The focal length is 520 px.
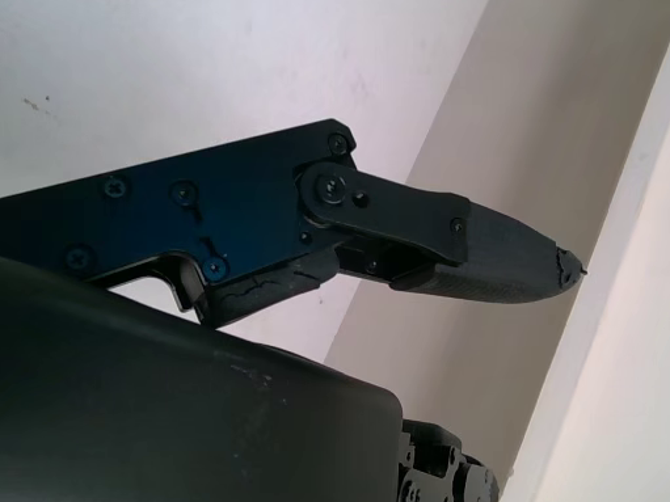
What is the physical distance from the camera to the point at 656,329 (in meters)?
0.81

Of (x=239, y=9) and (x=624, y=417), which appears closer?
(x=239, y=9)

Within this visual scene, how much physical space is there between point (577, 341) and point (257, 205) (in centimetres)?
71.1

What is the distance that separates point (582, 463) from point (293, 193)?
890mm

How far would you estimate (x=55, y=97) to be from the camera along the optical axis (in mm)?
247

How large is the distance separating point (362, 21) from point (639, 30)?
64.3cm

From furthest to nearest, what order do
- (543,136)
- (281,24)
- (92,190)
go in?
1. (543,136)
2. (281,24)
3. (92,190)

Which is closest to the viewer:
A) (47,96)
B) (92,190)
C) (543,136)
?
(92,190)

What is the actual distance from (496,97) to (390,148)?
0.970ft

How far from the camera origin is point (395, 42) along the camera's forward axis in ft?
1.77

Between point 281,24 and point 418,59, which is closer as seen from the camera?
point 281,24

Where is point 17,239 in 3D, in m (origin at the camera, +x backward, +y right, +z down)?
(-0.068, -0.040, -0.001)

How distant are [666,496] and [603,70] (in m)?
0.72

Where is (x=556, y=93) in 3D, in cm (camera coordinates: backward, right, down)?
(-87.2, 38.4, -27.2)

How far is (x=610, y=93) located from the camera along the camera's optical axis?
0.85 m

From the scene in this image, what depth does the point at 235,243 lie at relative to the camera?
0.08 meters

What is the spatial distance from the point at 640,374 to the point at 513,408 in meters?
0.26

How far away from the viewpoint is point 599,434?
0.80 m

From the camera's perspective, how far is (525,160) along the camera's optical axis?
85.4cm

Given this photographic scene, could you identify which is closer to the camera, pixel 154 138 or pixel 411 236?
pixel 411 236

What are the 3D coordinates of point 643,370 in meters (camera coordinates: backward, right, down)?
(-0.807, 0.507, 0.196)

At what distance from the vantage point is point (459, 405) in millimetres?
728

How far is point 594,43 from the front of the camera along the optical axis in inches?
34.68
